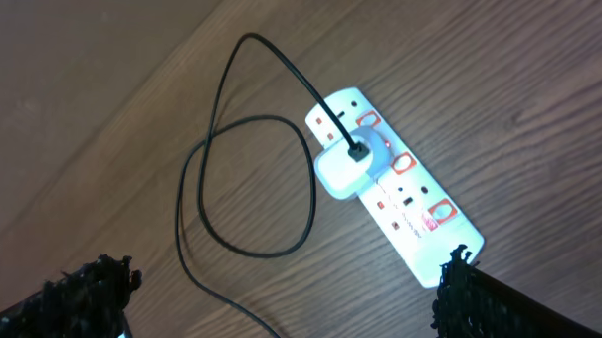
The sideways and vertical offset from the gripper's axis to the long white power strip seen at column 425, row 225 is 4.7 inches to the right and 3.9 inches down.
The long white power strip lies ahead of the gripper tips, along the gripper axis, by 6.3 inches.
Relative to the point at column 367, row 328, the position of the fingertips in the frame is higher.
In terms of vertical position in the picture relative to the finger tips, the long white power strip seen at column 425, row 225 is further up.
